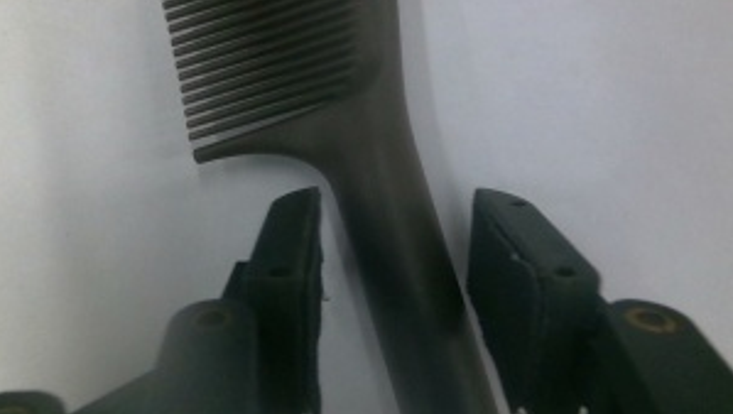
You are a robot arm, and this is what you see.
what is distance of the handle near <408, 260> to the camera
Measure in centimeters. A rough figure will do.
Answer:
9 cm.
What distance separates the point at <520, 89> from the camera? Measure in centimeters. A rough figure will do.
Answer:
12 cm.
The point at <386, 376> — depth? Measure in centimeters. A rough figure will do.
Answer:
12 cm.
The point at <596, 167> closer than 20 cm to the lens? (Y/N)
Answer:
Y.
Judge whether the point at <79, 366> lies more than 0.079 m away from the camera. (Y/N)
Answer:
Y.
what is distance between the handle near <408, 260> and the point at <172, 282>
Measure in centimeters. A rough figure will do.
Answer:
6 cm.
